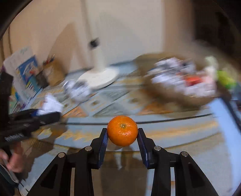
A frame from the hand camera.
Width of the orange seen at (122,130) please.
A: 37 millimeters
B: 77 millimeters
C: 157 millimeters
-> A
How much is the distance from the brown pen holder seen at (53,72) to the orange seen at (122,130)?
A: 438 millimeters
B: 914 millimeters
C: 210 millimeters
D: 100 millimeters
-> A
checking depth order, the orange seen at (122,130) or the brown pen holder seen at (53,72) nearer the camera?
A: the orange
B: the brown pen holder
-> A
